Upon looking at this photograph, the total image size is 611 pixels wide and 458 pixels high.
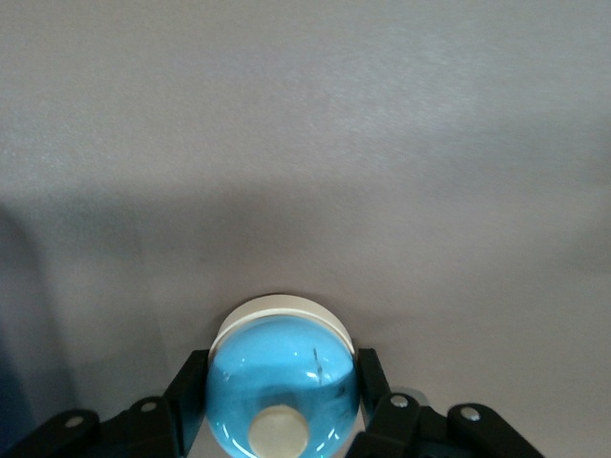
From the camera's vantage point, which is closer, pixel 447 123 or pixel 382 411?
pixel 382 411

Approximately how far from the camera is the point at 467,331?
16.8cm

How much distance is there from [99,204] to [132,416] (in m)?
0.082

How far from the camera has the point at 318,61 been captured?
0.142 m

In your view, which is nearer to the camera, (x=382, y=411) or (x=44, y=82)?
(x=382, y=411)

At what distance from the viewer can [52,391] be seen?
16.0cm

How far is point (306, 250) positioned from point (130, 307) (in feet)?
0.258

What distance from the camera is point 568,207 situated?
0.525 feet

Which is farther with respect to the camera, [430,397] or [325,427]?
[430,397]

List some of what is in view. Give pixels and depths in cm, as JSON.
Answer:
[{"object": "blue bell", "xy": [283, 386], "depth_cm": 12.0}]

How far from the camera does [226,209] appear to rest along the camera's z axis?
151 mm

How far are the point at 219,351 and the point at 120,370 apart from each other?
0.195 feet

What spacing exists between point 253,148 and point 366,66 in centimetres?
5.5

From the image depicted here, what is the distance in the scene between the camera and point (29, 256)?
0.149 metres

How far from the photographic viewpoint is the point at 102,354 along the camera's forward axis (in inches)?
6.23

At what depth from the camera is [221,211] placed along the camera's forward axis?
15.1 cm

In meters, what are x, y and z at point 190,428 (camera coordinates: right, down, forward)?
(-0.040, 0.068, 0.126)

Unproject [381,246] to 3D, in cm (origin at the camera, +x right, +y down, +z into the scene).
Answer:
(3.1, 0.7, 15.8)
